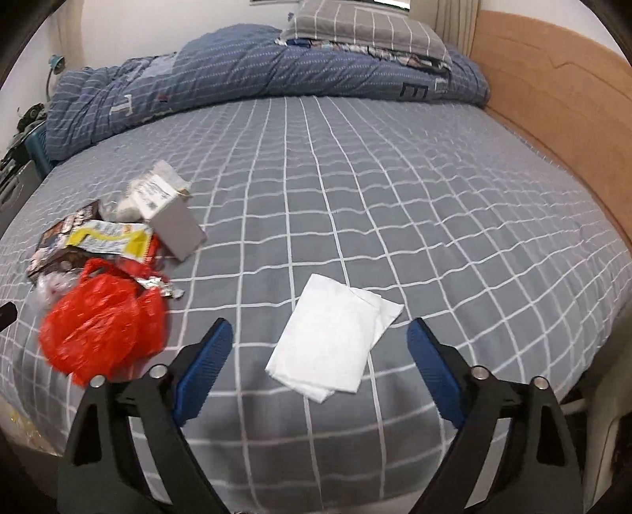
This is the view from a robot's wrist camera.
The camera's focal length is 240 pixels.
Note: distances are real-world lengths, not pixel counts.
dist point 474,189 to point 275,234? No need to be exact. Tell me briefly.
Roughly 0.31 m.
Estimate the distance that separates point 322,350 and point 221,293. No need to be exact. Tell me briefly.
About 0.10 m apart.
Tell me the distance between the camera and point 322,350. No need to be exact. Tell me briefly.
I'd say 0.16 m.
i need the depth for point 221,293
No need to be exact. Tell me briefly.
I'd estimate 0.20 m.
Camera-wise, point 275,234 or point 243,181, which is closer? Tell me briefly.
Point 275,234 is closest.
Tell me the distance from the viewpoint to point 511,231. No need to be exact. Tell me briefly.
0.25 m.
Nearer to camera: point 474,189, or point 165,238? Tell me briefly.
Point 165,238 is in front.
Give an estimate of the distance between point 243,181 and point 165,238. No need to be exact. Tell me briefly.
0.15 m
